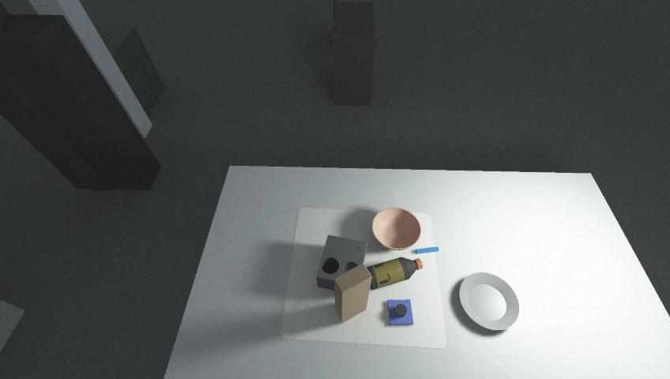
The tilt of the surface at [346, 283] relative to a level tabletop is 0 degrees.
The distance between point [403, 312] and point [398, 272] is 4.0 inches.
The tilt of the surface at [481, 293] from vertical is 90 degrees.
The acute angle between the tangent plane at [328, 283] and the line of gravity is 1 degree.
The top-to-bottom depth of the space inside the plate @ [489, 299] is 0.7 inches.
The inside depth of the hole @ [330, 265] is 2.6 inches.
